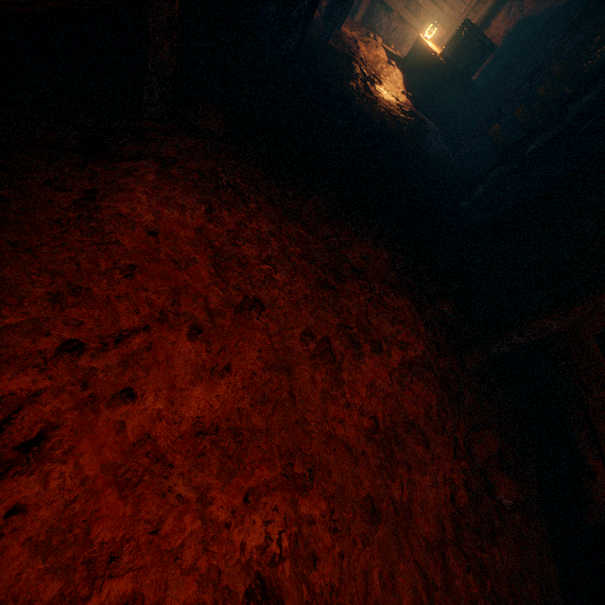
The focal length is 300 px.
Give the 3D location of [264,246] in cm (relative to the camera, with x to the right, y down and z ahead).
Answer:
(-34, -50, 267)

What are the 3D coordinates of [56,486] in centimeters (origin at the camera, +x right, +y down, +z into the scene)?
(-108, 81, 133)

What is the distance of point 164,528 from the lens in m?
1.43

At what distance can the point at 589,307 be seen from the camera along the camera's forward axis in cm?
265

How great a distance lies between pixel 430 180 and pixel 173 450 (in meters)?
5.99

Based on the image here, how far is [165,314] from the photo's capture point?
207 centimetres

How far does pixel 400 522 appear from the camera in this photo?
2135 millimetres

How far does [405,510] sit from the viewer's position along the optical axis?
220 centimetres

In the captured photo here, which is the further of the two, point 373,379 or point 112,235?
point 373,379

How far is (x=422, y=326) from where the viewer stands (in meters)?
3.16

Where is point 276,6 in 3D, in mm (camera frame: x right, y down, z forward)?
(-395, -4504, 4598)

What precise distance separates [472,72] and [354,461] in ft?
38.3

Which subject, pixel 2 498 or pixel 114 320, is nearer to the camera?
pixel 2 498

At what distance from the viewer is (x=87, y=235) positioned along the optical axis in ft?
6.56

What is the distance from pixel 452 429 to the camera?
2670 millimetres

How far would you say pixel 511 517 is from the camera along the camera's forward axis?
8.43 ft

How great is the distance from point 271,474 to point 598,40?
29.7ft

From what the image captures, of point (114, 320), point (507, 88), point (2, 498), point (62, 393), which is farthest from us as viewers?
point (507, 88)

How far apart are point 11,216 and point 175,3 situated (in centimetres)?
182

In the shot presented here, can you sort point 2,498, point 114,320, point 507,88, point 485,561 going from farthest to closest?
point 507,88 → point 485,561 → point 114,320 → point 2,498

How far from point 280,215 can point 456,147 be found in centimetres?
767

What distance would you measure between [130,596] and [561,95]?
8.07 metres
